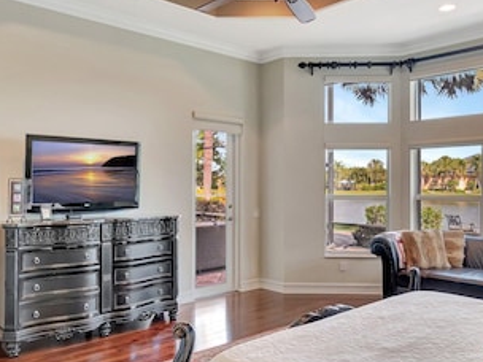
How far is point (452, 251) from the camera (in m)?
4.934
